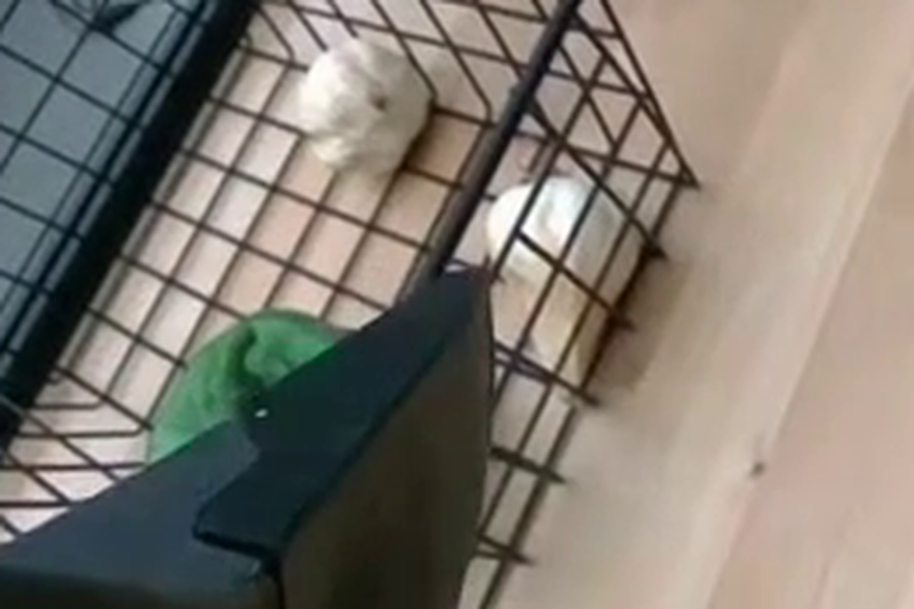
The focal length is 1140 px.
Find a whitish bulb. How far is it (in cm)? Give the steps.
Location: (369, 96)
Edge pixels: (324, 160), (398, 50)
Apparent size = √((398 − 324)² + (160 − 50)²) = 133 px
True size ≈ 4.8 cm
Depth = focal length × true size ÷ apparent size = 1140 × 4.8 ÷ 133 = 41.1 cm
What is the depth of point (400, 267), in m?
0.41
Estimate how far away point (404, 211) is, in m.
0.42
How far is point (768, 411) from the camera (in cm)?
32.6
